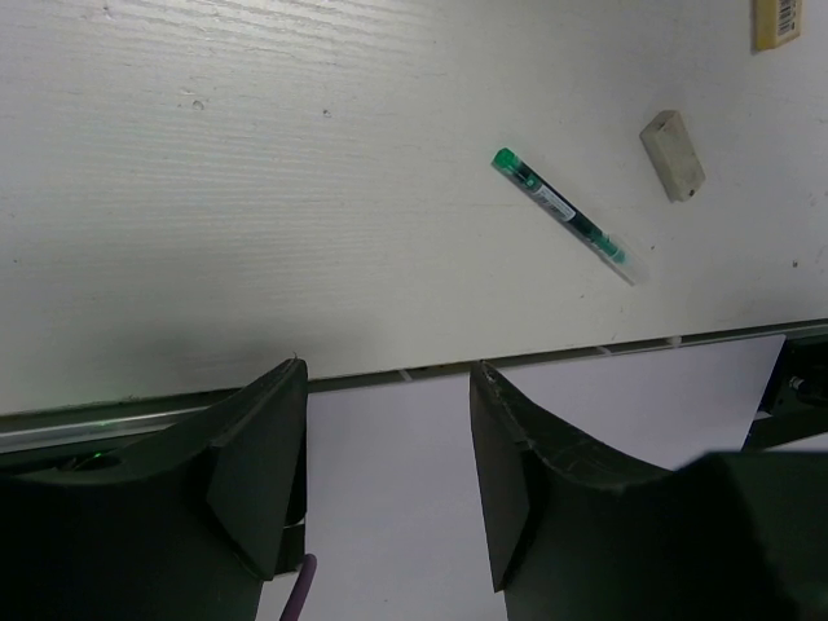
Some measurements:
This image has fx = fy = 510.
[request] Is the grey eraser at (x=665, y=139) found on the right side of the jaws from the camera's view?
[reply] Yep
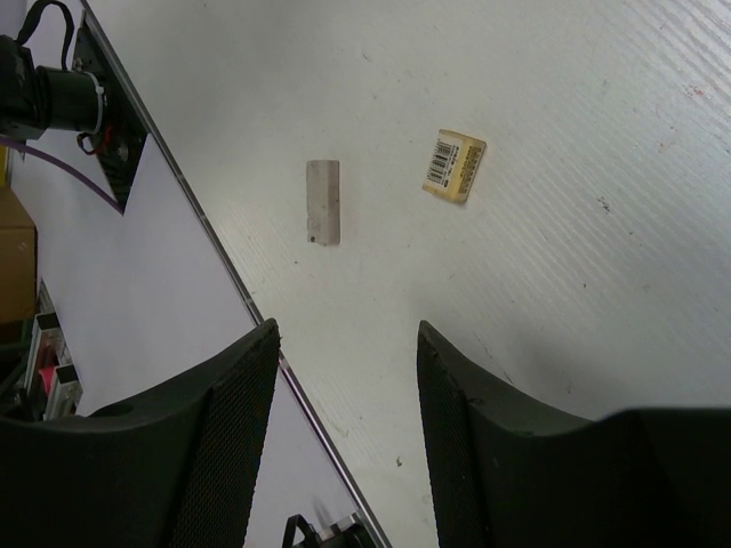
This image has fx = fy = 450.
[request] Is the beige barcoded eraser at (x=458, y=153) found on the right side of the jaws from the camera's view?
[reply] Yep
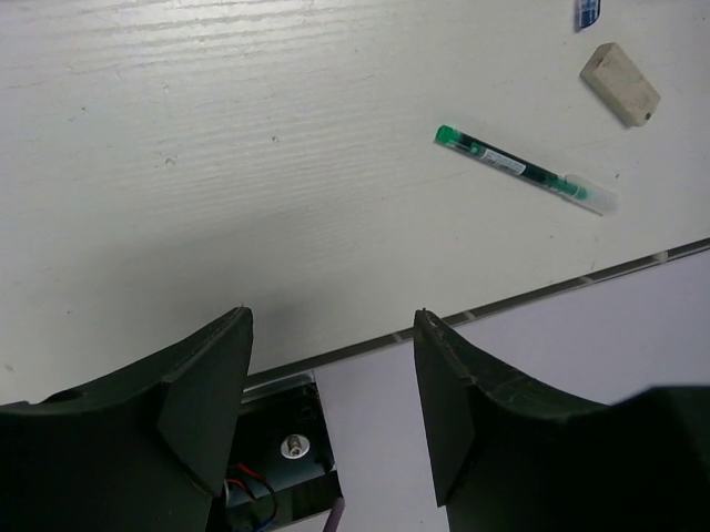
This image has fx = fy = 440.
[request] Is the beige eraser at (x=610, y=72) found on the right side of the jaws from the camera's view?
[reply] Yep
